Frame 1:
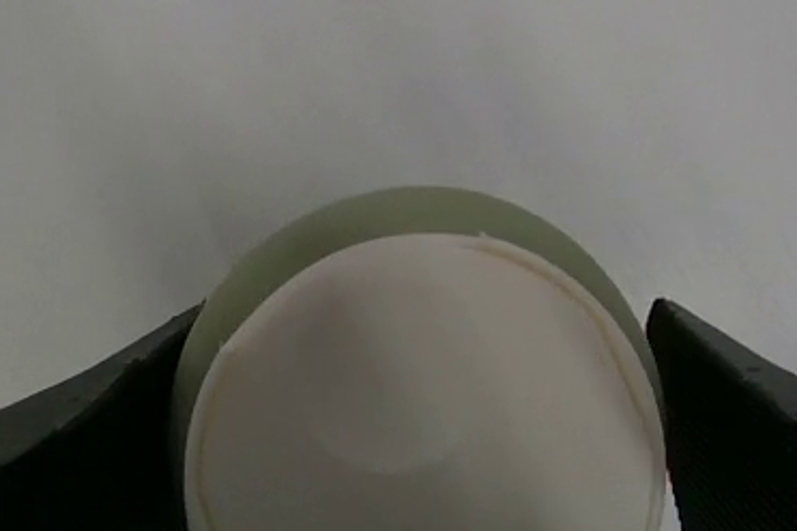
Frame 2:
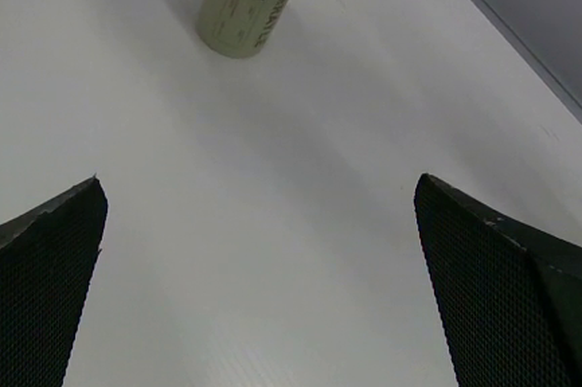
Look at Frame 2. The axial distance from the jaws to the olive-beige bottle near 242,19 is twenty-eight centimetres.
